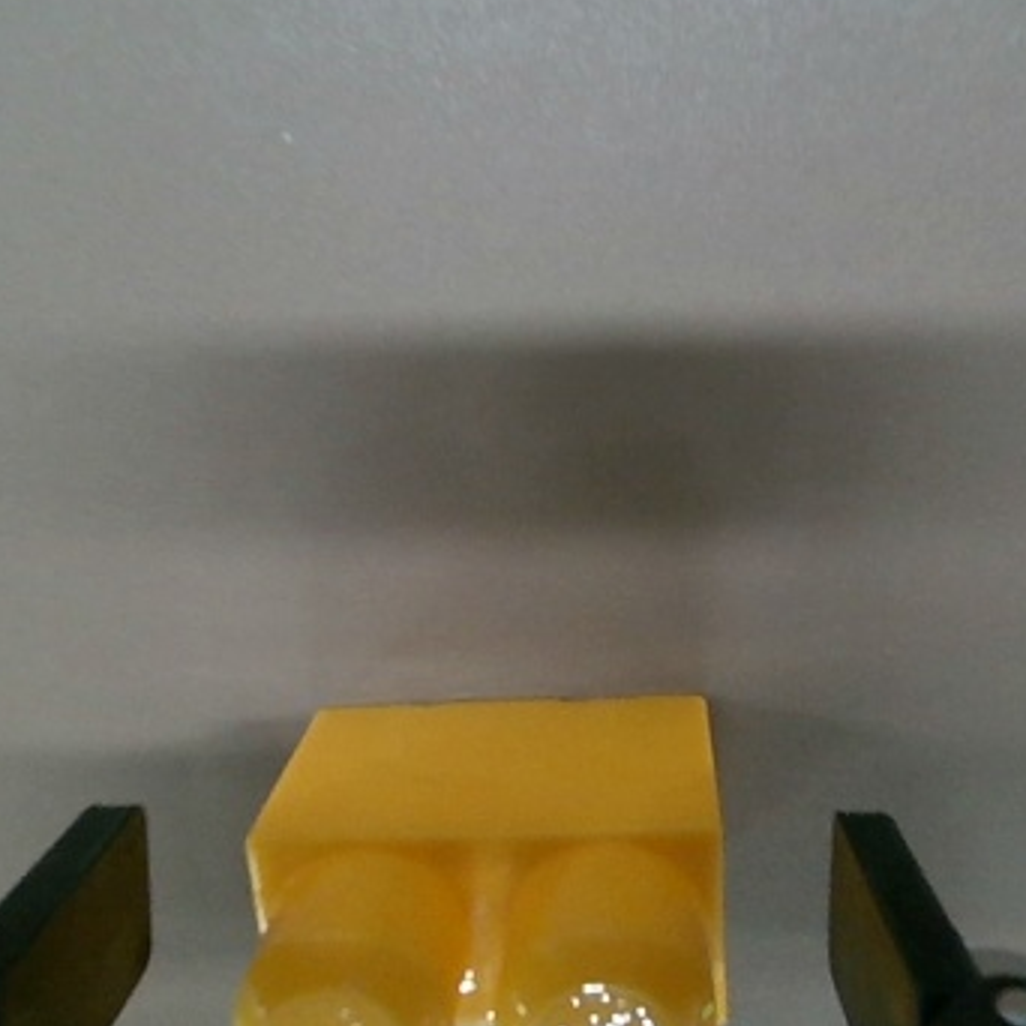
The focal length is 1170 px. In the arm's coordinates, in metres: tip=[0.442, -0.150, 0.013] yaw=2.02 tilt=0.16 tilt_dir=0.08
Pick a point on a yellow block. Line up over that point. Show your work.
Yellow block: pixel (487, 907)
Going straight down, the gripper lands at: (494, 836)
Offset right in the image ≈ 0.002 m
Offset up in the image ≈ 0.001 m
Image right, in the arm's axes = (cos(yaw), sin(yaw)) = (cos(2.02), sin(2.02)) = (-0.434, 0.901)
Image up, in the arm's axes = (-sin(yaw), cos(yaw)) = (-0.901, -0.434)
Move = offset right × image right + offset up × image up = 0.002 × (-0.434, 0.901) + 0.001 × (-0.901, -0.434) = (-0.002, 0.001) m
Goal = tip + move = (0.442, -0.150) + (-0.002, 0.001) = (0.440, -0.149) m
Distance to move = √((-0.002)² + 0.001²) = 0.002 m
Lined up to begin with (within 0.02 m)? 0.002 < 0.02, so yes
